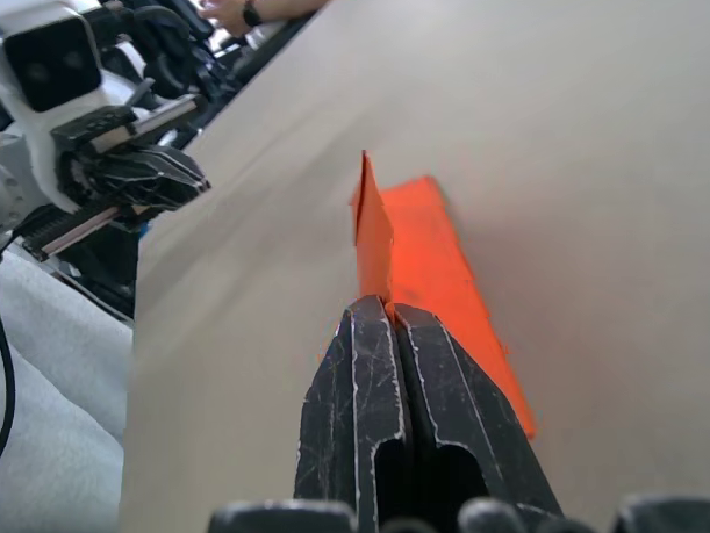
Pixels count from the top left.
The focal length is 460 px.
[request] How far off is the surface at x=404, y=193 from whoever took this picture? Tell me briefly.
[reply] Approximately 21.8 cm.
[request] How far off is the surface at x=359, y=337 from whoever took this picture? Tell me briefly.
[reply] Approximately 7.6 cm.
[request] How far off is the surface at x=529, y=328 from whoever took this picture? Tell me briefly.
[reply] Approximately 14.2 cm.
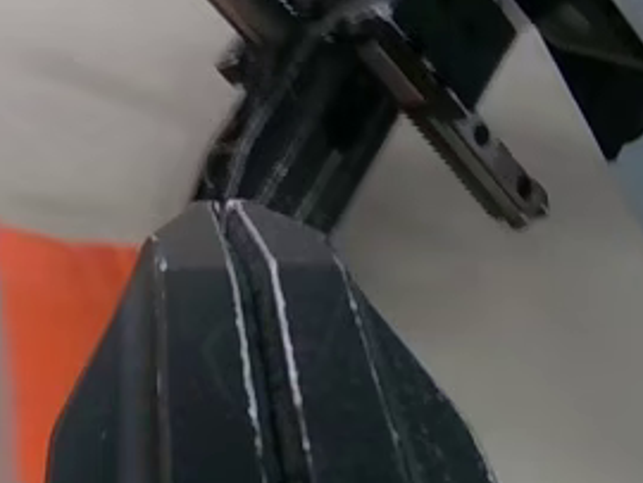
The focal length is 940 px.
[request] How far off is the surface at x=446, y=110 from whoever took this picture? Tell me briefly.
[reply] Approximately 22.0 cm.
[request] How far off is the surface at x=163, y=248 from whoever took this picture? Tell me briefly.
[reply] Approximately 8.0 cm.
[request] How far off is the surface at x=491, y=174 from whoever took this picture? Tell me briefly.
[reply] Approximately 23.0 cm.
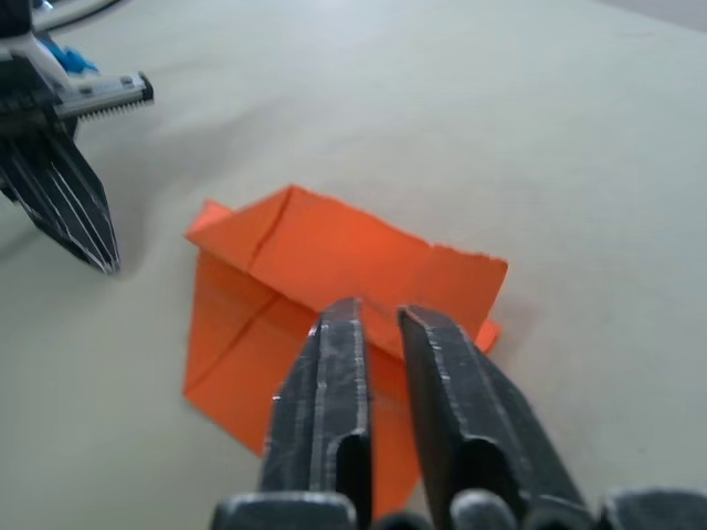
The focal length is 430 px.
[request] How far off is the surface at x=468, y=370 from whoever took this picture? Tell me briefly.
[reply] Approximately 6.9 cm.
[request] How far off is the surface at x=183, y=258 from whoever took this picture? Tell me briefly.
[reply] Approximately 18.4 cm.
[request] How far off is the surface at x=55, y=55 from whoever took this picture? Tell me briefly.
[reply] Approximately 20.5 cm.
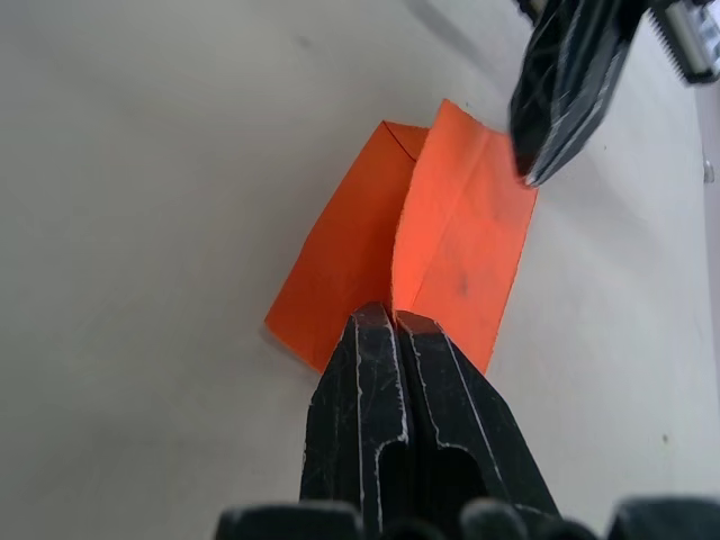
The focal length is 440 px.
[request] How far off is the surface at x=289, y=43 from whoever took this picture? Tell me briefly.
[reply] Approximately 12.5 cm.
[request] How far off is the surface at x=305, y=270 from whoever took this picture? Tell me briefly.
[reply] Approximately 11.0 cm.
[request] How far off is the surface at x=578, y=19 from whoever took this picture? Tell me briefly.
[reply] Approximately 13.1 cm.
